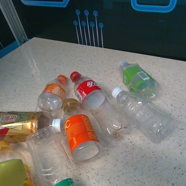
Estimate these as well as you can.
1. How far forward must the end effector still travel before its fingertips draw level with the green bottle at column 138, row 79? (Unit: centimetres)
33.8 centimetres ahead.
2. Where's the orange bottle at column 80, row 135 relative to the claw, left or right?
Should be left.
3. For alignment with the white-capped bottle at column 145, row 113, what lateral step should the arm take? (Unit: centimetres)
My estimate is 7.9 centimetres to the right.
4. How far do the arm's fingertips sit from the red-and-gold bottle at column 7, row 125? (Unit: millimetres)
I estimate 322 millimetres.
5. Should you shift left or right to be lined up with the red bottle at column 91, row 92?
Left for the red bottle at column 91, row 92.
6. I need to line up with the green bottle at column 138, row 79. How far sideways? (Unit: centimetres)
Around 8.2 centimetres to the right.
